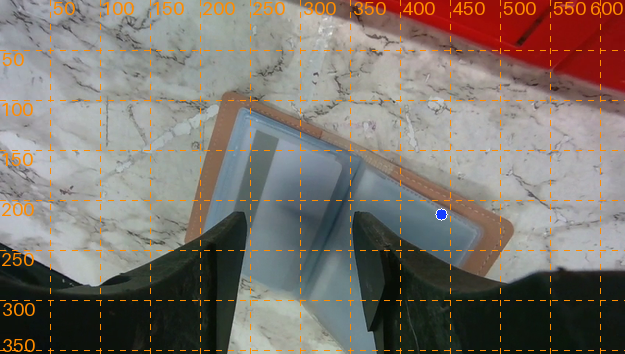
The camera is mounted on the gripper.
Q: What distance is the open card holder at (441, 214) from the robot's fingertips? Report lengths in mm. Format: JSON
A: {"value_mm": 67}
